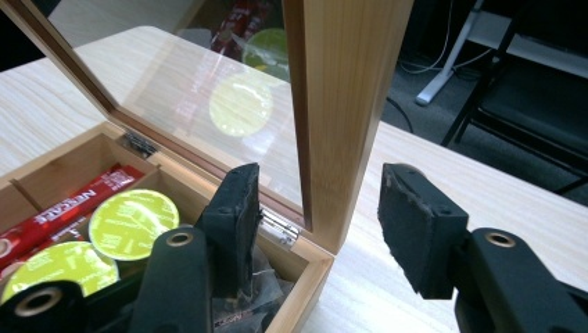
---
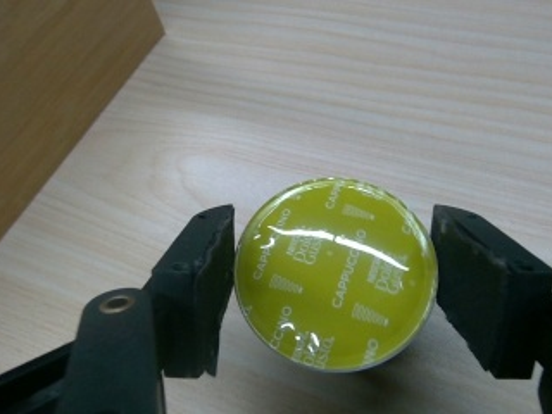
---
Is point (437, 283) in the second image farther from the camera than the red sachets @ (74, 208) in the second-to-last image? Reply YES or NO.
NO.
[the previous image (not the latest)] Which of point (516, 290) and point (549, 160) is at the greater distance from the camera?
Point (549, 160).
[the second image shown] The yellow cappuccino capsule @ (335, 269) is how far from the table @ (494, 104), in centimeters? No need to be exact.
13 centimetres.
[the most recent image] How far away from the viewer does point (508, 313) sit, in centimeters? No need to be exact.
7 centimetres.
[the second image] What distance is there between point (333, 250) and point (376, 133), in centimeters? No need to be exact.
9 centimetres.
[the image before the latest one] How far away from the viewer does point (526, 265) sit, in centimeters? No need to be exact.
6 centimetres.
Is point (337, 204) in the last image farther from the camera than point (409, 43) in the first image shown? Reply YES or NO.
NO.
